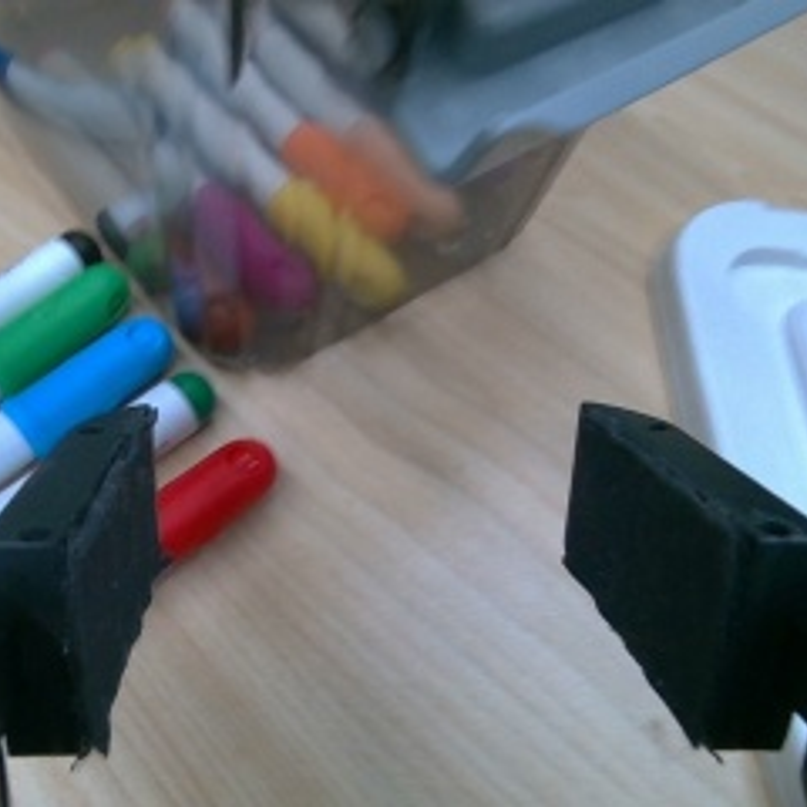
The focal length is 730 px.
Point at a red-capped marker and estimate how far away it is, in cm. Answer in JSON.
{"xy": [226, 482], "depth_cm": 17.4}
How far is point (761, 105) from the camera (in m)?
0.290
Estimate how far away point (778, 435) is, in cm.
20.0
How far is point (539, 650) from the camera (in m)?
0.174
